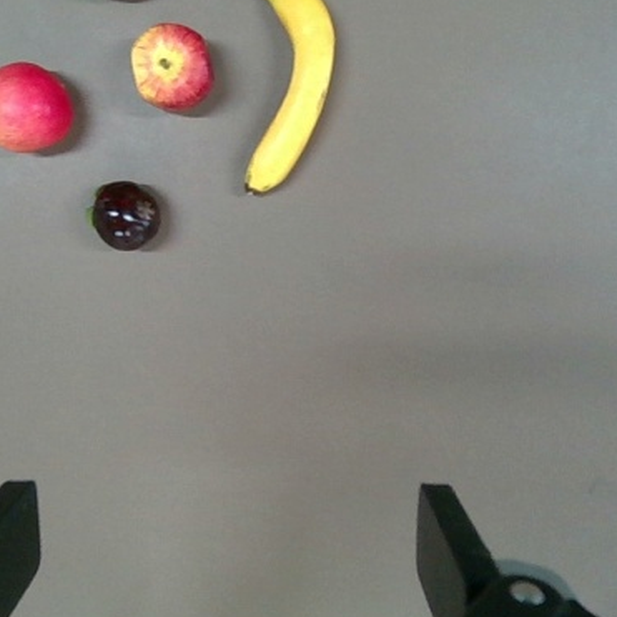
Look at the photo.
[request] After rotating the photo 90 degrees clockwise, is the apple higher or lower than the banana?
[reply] higher
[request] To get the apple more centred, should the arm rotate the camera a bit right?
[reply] no
